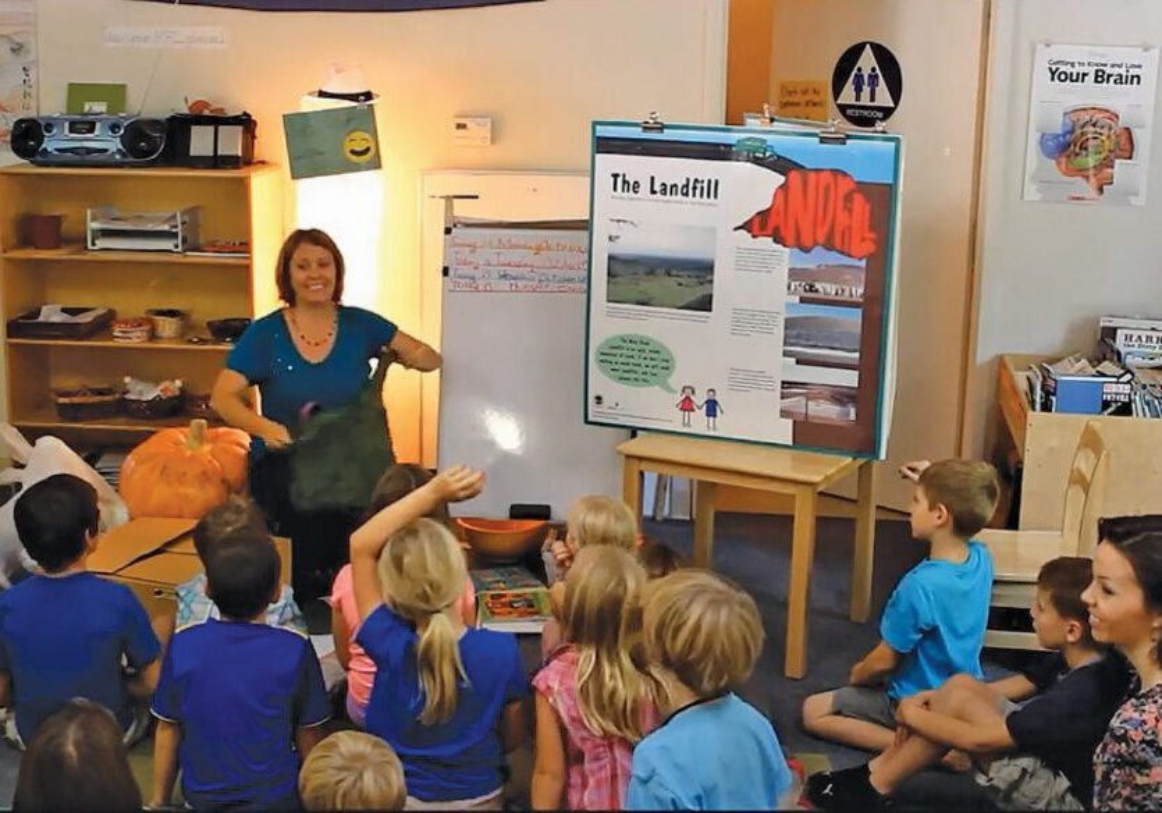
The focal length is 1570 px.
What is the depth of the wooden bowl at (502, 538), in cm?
497.7
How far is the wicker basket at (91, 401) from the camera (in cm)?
575.8
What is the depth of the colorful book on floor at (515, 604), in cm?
463.7
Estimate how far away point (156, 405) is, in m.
5.742
